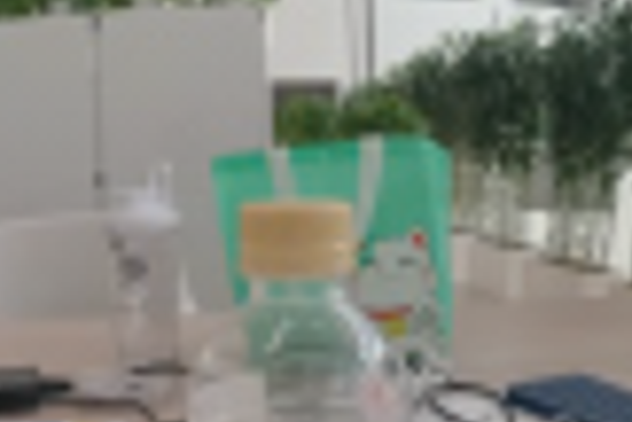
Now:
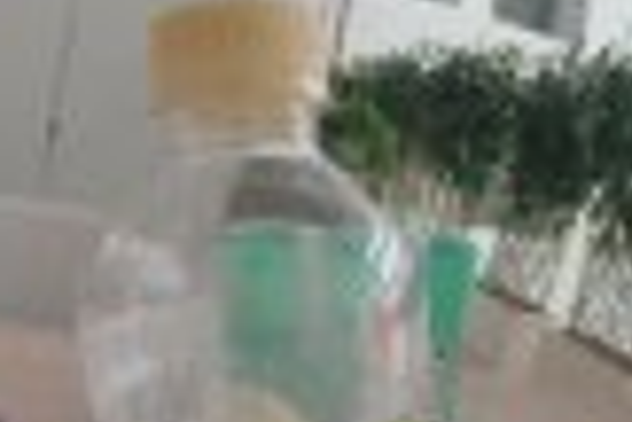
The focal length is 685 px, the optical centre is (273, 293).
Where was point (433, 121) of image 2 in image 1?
[468, 107]
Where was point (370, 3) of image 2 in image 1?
[392, 13]
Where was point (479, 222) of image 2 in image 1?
[532, 197]
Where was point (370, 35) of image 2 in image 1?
[396, 42]
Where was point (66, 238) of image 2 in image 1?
[101, 239]
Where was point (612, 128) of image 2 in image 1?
out of view
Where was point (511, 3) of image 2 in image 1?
out of view
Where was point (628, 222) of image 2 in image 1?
out of view
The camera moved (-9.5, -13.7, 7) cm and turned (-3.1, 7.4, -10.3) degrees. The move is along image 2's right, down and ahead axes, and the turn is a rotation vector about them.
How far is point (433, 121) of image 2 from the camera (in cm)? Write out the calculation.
Match in image 1: (468, 107)
Lens distortion: too large to triangulate
Depth by eye ≈ 474.9 cm
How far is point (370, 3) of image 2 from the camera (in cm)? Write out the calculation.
Match in image 1: (392, 13)
Lens distortion: too large to triangulate
Depth by eye ≈ 708.9 cm
